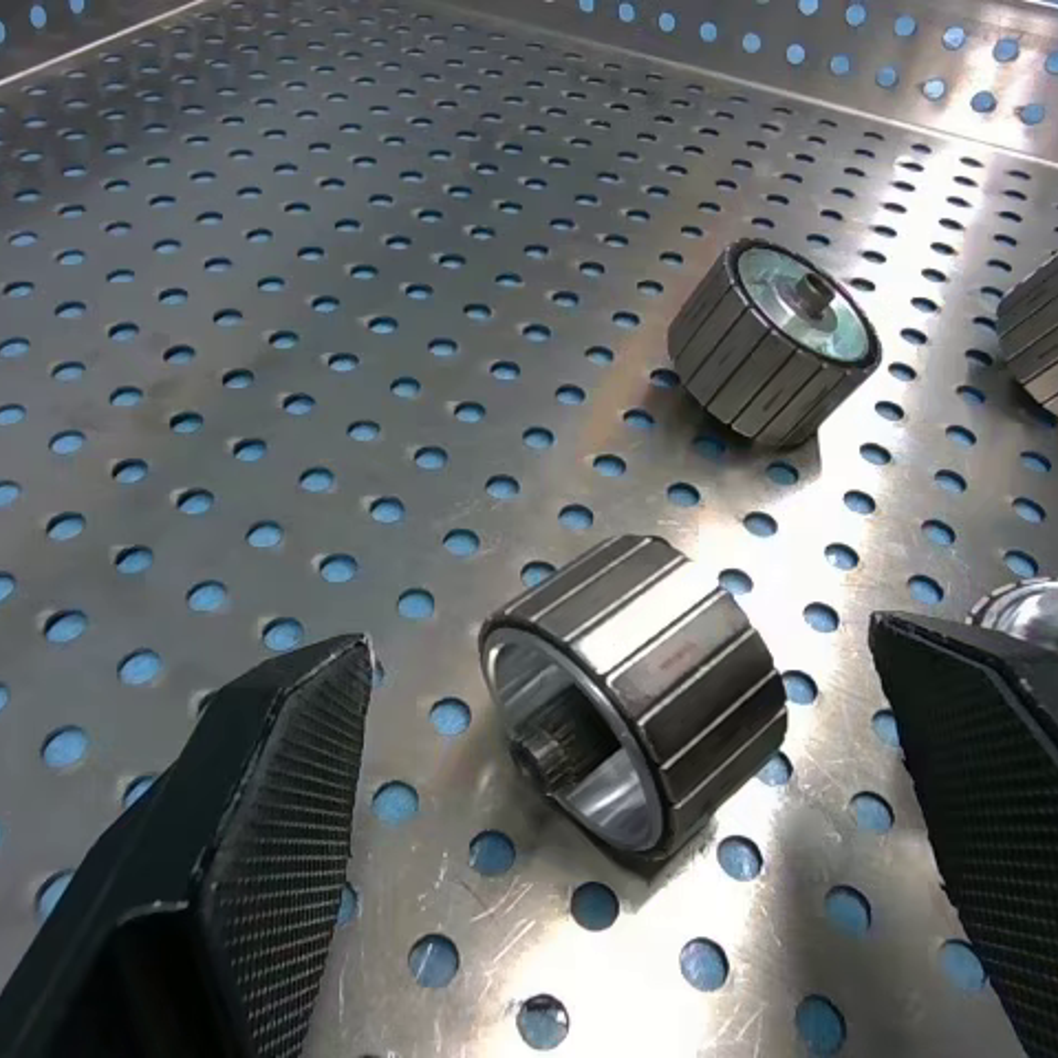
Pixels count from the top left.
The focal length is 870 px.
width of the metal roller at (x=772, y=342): 1.3 inches
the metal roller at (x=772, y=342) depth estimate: 6.0 inches
